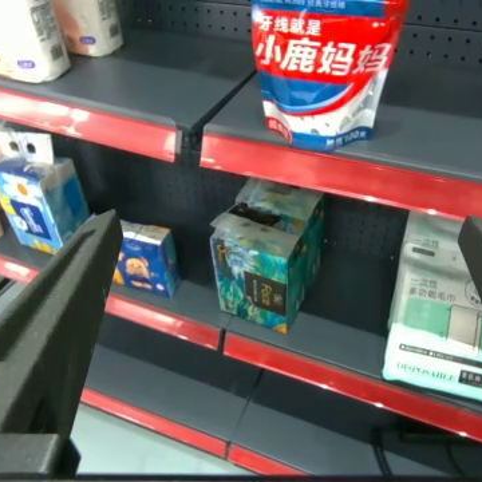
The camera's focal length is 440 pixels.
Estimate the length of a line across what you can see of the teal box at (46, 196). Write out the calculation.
Actual size ~ 14.6 cm
Endpoints: (8, 215), (77, 182)
Size in the image = sqrt((77 - 8)**2 + (215 - 182)**2) = 76 px
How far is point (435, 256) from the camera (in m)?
0.74
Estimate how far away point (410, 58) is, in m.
0.67
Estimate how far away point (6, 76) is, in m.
0.59
